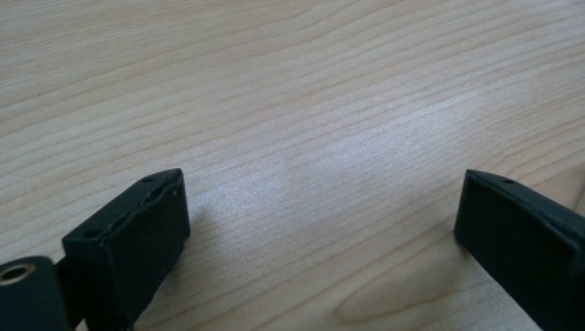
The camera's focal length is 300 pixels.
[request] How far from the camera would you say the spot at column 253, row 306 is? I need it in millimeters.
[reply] 90 millimetres.
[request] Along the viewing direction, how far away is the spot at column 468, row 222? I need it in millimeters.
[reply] 82 millimetres.
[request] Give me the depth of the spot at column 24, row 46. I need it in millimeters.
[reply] 138 millimetres.
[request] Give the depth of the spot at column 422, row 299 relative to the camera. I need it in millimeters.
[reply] 90 millimetres.
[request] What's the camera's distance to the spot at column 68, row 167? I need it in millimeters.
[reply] 110 millimetres.
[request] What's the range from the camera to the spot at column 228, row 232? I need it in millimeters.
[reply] 100 millimetres.
